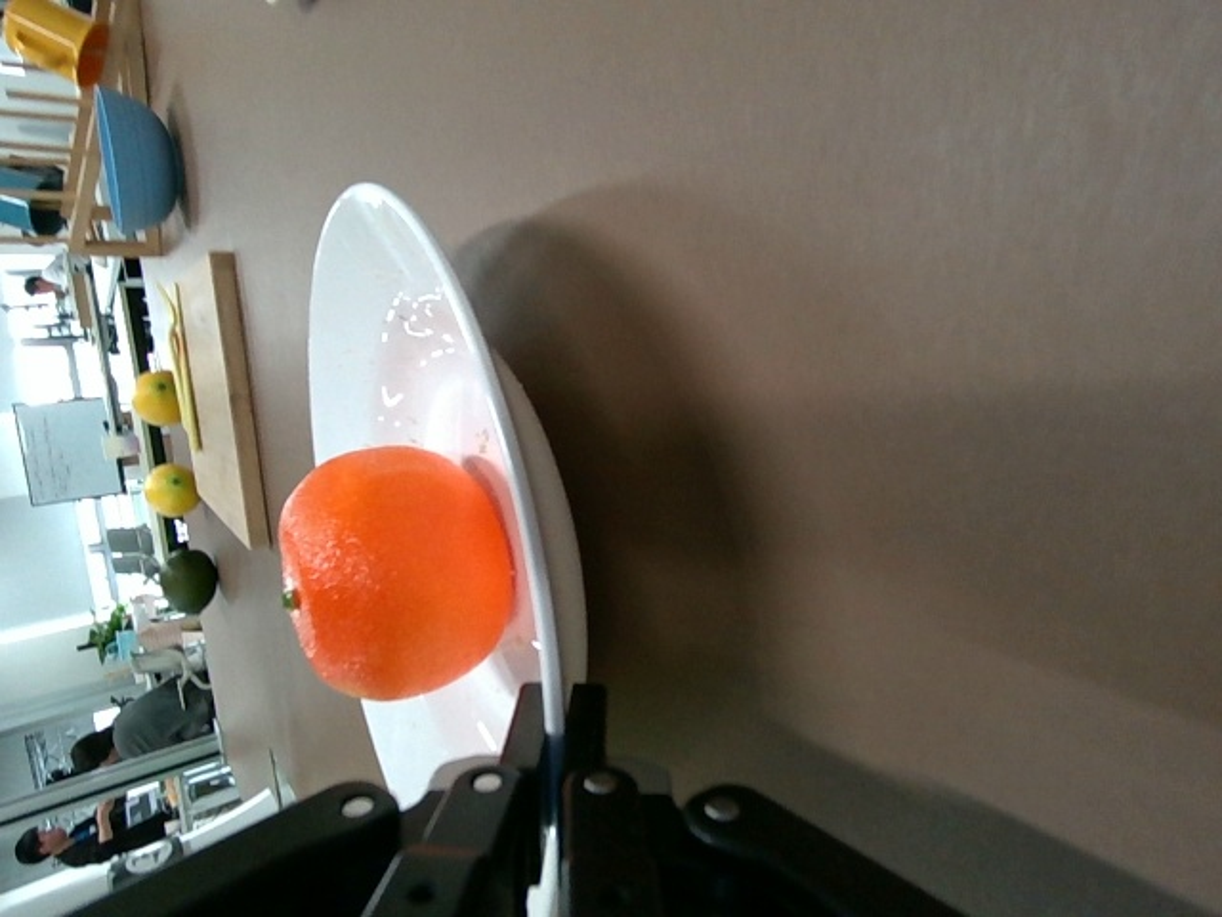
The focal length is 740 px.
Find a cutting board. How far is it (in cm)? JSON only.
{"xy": [226, 469], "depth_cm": 64.9}
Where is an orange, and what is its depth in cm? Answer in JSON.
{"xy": [396, 562], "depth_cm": 18.3}
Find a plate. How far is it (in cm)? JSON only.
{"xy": [405, 371], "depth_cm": 24.7}
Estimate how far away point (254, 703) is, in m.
0.863
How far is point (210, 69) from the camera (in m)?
0.542
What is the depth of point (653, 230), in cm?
16.8
